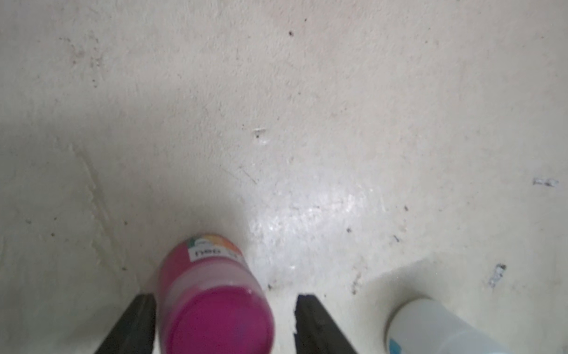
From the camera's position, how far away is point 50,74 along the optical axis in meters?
0.085

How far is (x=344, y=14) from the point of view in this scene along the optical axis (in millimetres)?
121

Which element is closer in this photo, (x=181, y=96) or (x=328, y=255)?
(x=181, y=96)

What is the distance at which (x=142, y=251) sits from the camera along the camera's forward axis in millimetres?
108

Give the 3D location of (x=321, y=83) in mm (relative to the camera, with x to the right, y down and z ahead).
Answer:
(14, -35, 122)

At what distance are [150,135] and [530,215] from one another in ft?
0.598

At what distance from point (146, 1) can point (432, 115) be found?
0.123 metres

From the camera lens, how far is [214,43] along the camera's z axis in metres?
0.103

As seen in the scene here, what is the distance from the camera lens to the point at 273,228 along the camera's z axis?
0.126m

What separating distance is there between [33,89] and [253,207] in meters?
0.084

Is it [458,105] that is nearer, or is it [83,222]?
[83,222]

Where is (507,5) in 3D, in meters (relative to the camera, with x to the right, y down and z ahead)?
(0.098, -0.073, 0.150)

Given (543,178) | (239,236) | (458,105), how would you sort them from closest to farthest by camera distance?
(239,236) → (458,105) → (543,178)

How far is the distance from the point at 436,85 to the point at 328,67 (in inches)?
2.03

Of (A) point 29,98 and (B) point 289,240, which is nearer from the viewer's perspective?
(A) point 29,98

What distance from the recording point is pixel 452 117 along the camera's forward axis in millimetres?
150

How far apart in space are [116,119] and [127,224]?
0.112 feet

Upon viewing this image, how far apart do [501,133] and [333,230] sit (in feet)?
0.302

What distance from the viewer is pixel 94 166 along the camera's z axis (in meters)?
0.096

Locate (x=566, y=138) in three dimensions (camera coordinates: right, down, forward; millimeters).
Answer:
(135, -20, 179)

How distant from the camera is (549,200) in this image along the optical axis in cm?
18.2

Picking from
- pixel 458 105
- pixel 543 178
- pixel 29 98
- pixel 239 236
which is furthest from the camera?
pixel 543 178

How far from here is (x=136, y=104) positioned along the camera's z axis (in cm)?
9.7
